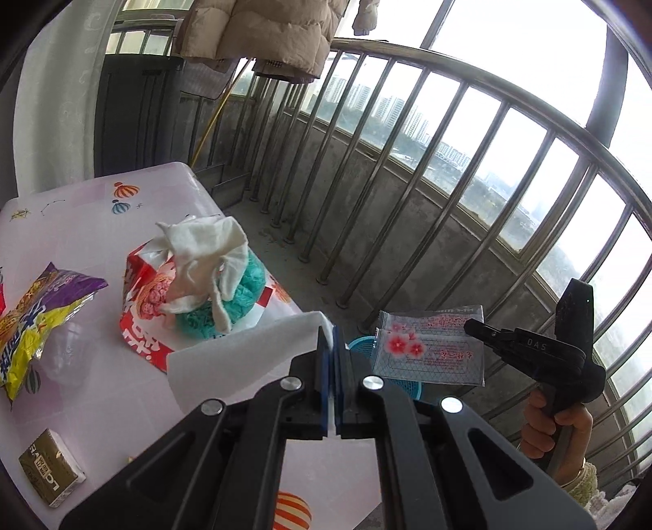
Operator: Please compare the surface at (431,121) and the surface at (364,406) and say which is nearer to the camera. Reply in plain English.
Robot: The surface at (364,406) is the nearer one.
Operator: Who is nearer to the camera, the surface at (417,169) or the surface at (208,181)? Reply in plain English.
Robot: The surface at (417,169) is nearer the lens.
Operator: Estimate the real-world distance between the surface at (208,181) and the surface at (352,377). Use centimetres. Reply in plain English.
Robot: About 145.6 centimetres apart.
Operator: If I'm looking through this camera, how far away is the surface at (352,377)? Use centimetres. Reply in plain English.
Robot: 8.3 centimetres from the camera.
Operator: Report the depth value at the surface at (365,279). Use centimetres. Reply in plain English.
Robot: 107.3 centimetres.
